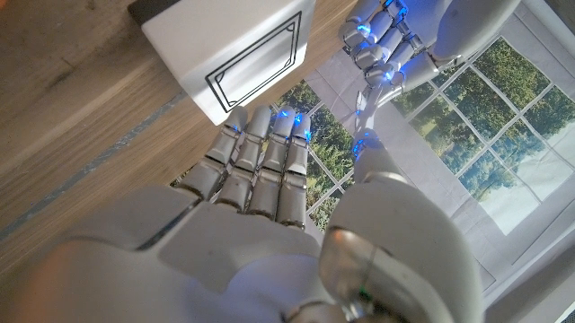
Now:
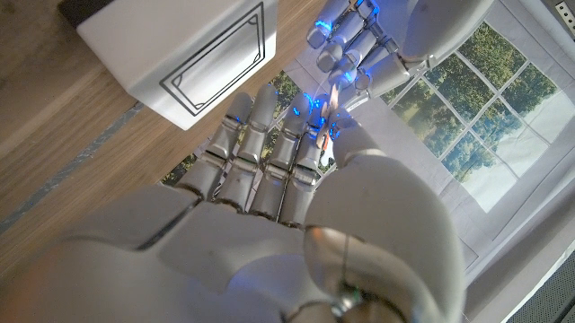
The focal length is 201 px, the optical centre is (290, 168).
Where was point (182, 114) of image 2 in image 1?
[217, 109]
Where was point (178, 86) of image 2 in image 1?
[219, 82]
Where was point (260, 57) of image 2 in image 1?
[291, 63]
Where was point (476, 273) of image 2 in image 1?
[493, 298]
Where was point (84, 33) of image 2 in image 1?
[147, 30]
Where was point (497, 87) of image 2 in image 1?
[519, 107]
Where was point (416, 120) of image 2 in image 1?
[433, 135]
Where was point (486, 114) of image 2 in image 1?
[507, 134]
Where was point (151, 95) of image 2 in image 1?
[196, 88]
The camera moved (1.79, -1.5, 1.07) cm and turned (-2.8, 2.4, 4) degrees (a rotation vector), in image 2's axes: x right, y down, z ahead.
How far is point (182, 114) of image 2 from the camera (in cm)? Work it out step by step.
Same point in image 1: (217, 109)
Lens distortion: small
Without the rotation = (217, 109) rotated by (2.8, -2.4, -4) degrees = (202, 103)
Shift in x = 202 - 182 = 20 px
Pixels from centre = 202 - 290 = -88 px
Depth = (focal length * move right - pixels from centre * move ahead) / shift = (201 * 1.79 - (-88) * 1.07) / 20 = (359.79 - (-94.16)) / 20 = 453.95 / 20 = 22.7 cm
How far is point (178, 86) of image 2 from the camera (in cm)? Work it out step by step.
Same point in image 1: (219, 82)
Lens distortion: small, but non-square pixels can throw off triangulation
Estimated depth ~ 19.2 cm
